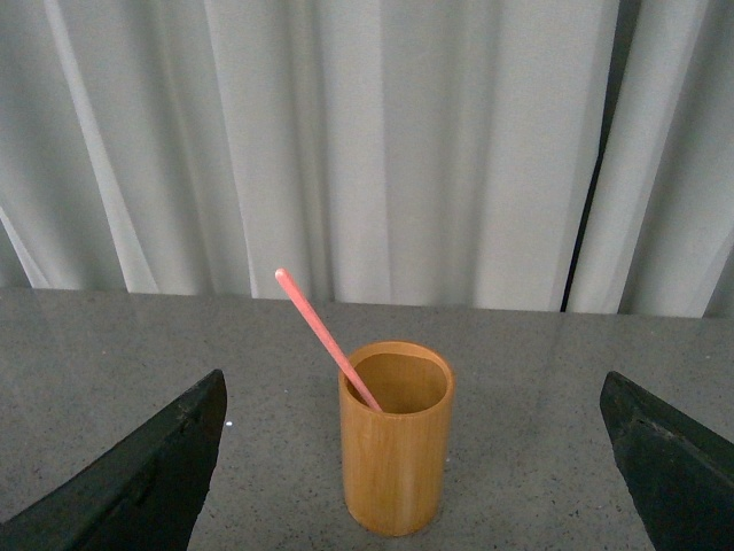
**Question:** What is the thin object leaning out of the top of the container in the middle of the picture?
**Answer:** A pink stick or straw

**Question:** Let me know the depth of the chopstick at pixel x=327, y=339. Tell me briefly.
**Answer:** 308 mm from the camera.

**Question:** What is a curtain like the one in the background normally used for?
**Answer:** It is normally used to cover a window or screen off an area.

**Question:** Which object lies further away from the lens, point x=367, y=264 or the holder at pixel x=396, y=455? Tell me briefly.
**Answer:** Looks like point x=367, y=264.

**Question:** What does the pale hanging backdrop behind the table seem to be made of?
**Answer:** It seems to be made of fabric.

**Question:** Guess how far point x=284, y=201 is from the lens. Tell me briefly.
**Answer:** About 587 mm.

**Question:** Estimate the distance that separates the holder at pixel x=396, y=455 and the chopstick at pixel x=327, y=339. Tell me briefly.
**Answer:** Somewhere around 91 mm.

